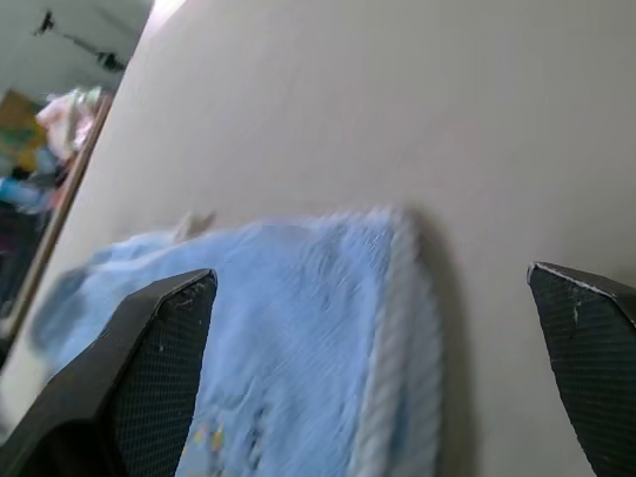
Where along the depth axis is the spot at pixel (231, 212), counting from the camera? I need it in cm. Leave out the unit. 26.7
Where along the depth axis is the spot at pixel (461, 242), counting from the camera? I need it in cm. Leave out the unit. 13.3
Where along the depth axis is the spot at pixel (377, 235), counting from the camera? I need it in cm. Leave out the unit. 14.6
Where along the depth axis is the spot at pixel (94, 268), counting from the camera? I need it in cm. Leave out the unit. 36.7
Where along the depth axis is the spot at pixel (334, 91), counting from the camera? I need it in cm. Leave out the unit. 22.2
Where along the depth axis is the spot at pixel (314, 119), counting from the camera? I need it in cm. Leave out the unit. 22.7
